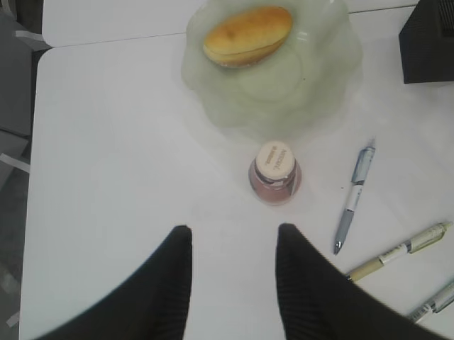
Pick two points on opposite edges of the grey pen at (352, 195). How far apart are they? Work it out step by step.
Actual span ≈ 14.4 cm
Edges: (334, 250), (371, 140)
Apparent span = √((371 - 334)² + (250 - 140)²) = 116 px
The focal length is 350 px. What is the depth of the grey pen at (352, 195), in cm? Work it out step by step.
Distance = focal length × actual span / apparent span = 350 × 14.4 / 116 = 43.4 cm
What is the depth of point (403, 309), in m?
0.398
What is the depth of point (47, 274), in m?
0.464
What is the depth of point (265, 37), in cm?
43.0
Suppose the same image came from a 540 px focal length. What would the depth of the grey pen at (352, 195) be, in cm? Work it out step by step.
Distance = focal length × actual span / apparent span = 540 × 14.4 / 116 = 67.0 cm
